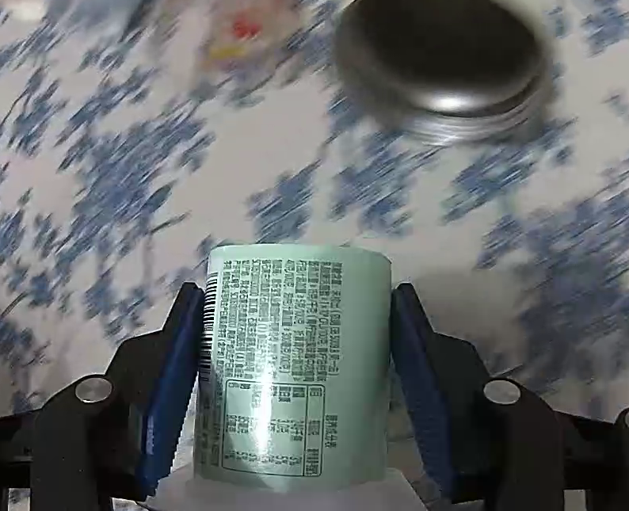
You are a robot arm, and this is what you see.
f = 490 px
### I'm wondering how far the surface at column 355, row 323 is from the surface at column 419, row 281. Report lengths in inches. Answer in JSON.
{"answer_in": 3.9}

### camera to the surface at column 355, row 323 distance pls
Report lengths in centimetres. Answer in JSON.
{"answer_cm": 10.5}

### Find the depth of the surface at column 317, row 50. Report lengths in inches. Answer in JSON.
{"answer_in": 9.7}

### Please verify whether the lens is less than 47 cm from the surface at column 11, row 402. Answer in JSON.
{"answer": true}

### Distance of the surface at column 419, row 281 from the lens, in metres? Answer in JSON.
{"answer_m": 0.198}

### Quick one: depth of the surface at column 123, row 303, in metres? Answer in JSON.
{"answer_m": 0.224}

